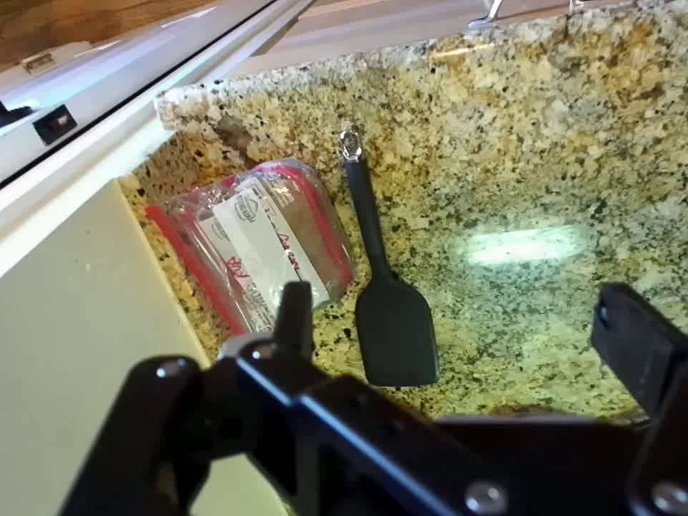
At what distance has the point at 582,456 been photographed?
87 mm

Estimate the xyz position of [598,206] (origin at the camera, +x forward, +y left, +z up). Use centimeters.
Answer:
(51.6, -25.3, 5.1)

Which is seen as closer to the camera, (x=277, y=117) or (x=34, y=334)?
(x=34, y=334)

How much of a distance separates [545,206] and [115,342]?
420 mm

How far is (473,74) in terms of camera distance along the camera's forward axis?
1.535 ft

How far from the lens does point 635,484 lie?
7.2cm

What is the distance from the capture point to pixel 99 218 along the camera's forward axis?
445 mm

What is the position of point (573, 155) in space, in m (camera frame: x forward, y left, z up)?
(0.491, -0.217, 0.097)

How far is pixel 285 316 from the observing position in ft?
0.444

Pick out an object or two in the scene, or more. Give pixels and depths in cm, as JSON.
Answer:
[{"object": "black spatula", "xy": [397, 332], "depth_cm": 63.9}, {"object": "granite counter", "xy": [504, 143], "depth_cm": 49.6}, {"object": "plastic bag", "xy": [268, 244], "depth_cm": 51.3}]

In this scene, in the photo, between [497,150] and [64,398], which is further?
[497,150]

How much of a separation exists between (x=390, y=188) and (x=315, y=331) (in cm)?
23.0

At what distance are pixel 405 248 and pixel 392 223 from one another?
0.034 metres

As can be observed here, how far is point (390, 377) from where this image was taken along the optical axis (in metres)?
0.678

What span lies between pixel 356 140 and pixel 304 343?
40.7 cm

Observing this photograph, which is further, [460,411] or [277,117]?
[460,411]

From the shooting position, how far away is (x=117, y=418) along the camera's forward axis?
9.4 cm

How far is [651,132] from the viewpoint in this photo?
1.538 ft
